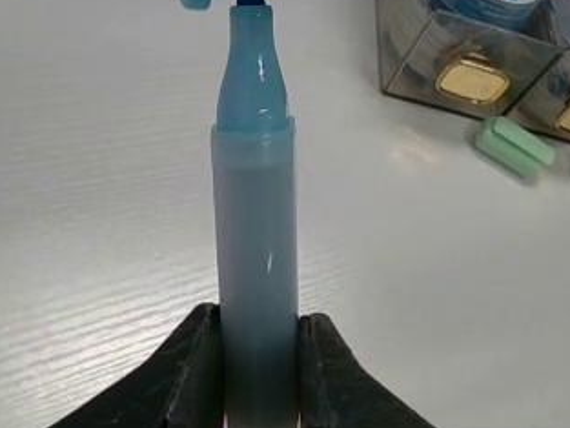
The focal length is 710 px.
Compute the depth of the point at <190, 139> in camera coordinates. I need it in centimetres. About 35 cm.
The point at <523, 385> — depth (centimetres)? It's roughly 34 cm from the lens.
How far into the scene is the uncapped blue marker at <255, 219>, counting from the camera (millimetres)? About 128 mm.
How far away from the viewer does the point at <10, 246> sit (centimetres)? Its depth is about 29 cm.
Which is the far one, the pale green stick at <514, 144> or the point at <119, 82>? The pale green stick at <514, 144> is the more distant one.
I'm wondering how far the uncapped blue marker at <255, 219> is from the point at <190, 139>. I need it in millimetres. I get 232 mm.
